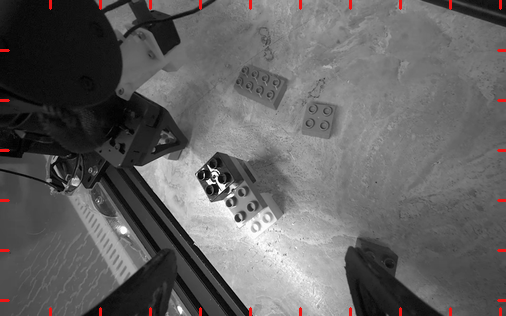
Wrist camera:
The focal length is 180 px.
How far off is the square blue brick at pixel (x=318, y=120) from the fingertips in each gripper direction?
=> Looks like 6.6 cm to the right, 3.2 cm up and 13.3 cm forward.
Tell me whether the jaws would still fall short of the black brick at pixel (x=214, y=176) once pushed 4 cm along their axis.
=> yes
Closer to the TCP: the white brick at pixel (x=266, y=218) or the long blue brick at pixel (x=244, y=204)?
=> My pick is the long blue brick.
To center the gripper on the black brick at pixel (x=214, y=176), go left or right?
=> Hmm, left.
